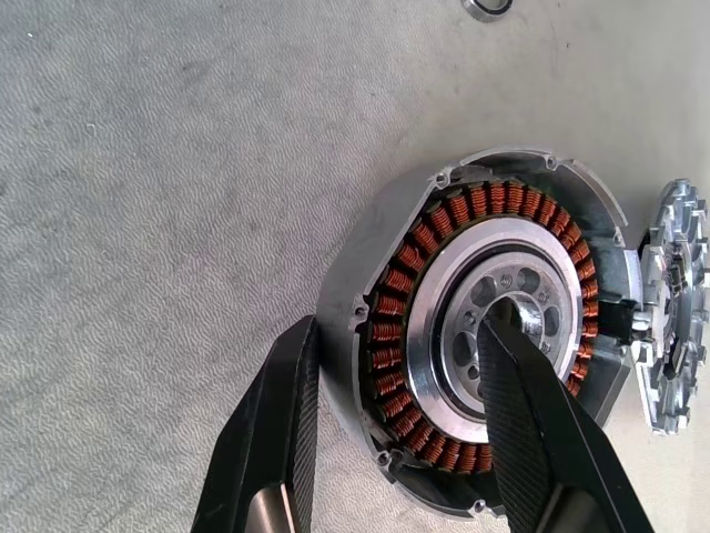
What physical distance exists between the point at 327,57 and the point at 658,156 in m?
0.178

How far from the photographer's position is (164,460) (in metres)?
0.104

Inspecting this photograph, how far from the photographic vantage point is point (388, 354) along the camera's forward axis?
0.327ft

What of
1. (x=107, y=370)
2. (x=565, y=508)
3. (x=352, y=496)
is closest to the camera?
(x=565, y=508)

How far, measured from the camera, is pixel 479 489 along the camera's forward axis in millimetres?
108

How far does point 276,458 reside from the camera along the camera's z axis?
6.3 centimetres

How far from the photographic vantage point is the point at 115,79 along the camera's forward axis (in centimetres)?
10.1

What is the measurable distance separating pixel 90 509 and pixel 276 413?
0.062 m

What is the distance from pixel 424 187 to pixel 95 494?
0.103 meters

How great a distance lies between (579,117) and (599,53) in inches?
1.35

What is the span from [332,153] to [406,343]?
0.189 ft

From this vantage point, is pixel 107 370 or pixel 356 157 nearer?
pixel 107 370

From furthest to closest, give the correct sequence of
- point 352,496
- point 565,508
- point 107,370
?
point 352,496 > point 107,370 > point 565,508

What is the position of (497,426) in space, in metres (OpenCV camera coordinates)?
(0.028, 0.031, 0.082)

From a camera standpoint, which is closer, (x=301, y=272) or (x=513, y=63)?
(x=301, y=272)

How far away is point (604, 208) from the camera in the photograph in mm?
132

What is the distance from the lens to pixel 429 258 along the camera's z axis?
0.103 meters

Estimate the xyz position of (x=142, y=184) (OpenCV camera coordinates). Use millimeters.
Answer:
(-49, -19, 103)

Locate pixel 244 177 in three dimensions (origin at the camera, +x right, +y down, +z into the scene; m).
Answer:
(-0.027, -0.023, 0.114)

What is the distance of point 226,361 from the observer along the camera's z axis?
110 mm

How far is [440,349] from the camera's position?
105mm

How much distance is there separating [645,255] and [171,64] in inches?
5.78

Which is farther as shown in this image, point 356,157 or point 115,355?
point 356,157
